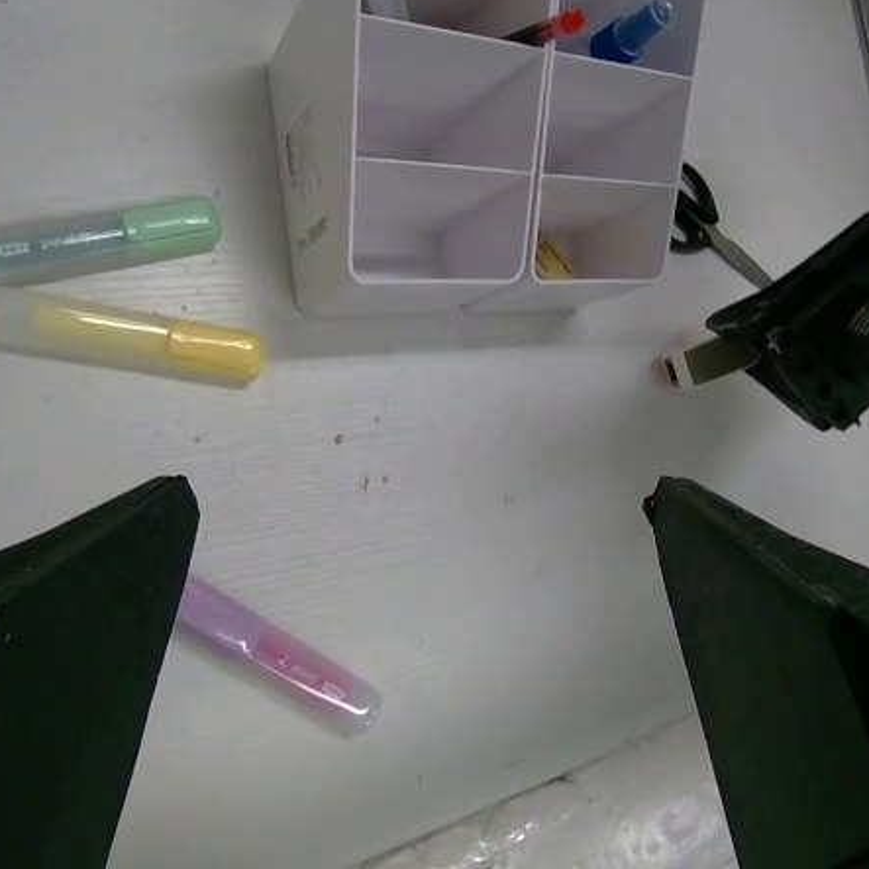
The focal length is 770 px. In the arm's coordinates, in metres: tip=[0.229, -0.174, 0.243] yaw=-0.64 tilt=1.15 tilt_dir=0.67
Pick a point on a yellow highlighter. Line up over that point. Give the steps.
Yellow highlighter: pixel (22, 320)
Spot straight below the gripper: (187, 533)
Error right in the picture ~ -0.074 m
Error up in the picture ~ 0.087 m
Picture right, in the arm's axes = (cos(yaw), sin(yaw)) = (cos(-0.64), sin(-0.64)) = (0.802, -0.597)
Picture up, in the arm's axes = (-sin(yaw), cos(yaw)) = (0.597, 0.802)
Move = error right * picture right + error up * picture up = -0.074 * (0.802, -0.597) + 0.087 * (0.597, 0.802) = (-0.007, 0.114) m
New position = tip + move = (0.229, -0.174) + (-0.007, 0.114) = (0.222, -0.060) m
Distance to move = sqrt((-0.007)**2 + 0.114**2) = 0.114 m
Lined up already (within 0.02 m)? 0.114 >= 0.02, so no
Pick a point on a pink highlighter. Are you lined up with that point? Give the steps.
Pink highlighter: pixel (336, 693)
Spot straight below the gripper: (187, 533)
Error right in the picture ~ 0.074 m
Error up in the picture ~ -0.076 m
Picture right, in the arm's axes = (cos(yaw), sin(yaw)) = (cos(-0.64), sin(-0.64)) = (0.802, -0.597)
Picture up, in the arm's axes = (-sin(yaw), cos(yaw)) = (0.597, 0.802)
Move = error right * picture right + error up * picture up = 0.074 * (0.802, -0.597) + (-0.076) * (0.597, 0.802) = (0.014, -0.105) m
New position = tip + move = (0.229, -0.174) + (0.014, -0.105) = (0.243, -0.279) m
Distance to move = sqrt(0.014**2 + (-0.105)**2) = 0.106 m
Lined up (within 0.02 m)? 0.106 >= 0.02, so no
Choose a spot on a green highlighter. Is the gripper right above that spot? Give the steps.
Green highlighter: pixel (40, 252)
Spot straight below the gripper: (187, 533)
Error right in the picture ~ -0.070 m
Error up in the picture ~ 0.116 m
Picture right, in the arm's axes = (cos(yaw), sin(yaw)) = (cos(-0.64), sin(-0.64)) = (0.802, -0.597)
Picture up, in the arm's axes = (-sin(yaw), cos(yaw)) = (0.597, 0.802)
Move = error right * picture right + error up * picture up = -0.070 * (0.802, -0.597) + 0.116 * (0.597, 0.802) = (0.013, 0.135) m
New position = tip + move = (0.229, -0.174) + (0.013, 0.135) = (0.242, -0.039) m
Distance to move = sqrt(0.013**2 + 0.135**2) = 0.136 m
Lined up (within 0.02 m)? 0.136 >= 0.02, so no
